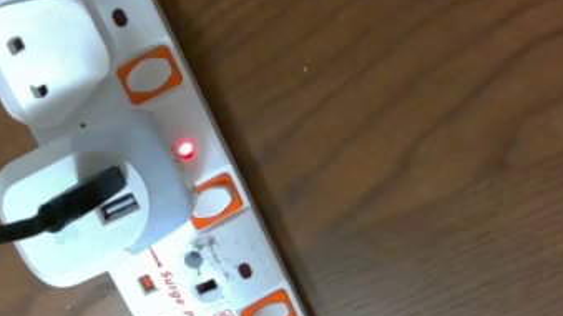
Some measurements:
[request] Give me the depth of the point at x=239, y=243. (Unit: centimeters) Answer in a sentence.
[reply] In this image, the depth of the point at x=239, y=243 is roughly 21.7 centimeters.
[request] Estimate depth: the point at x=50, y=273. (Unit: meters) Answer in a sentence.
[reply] Along the camera's viewing axis, the point at x=50, y=273 is 0.180 meters out.
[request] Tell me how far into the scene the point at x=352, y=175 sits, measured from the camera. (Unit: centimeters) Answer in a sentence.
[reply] The distance between the lens and the point at x=352, y=175 is 23.7 centimeters.
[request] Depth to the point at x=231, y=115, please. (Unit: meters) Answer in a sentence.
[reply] The camera sees the point at x=231, y=115 at a depth of 0.230 meters.
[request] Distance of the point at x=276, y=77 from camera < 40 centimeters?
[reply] Yes.
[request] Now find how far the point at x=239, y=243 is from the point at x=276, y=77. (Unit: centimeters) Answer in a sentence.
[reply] The distance separating the point at x=276, y=77 and the point at x=239, y=243 is roughly 6.9 centimeters.
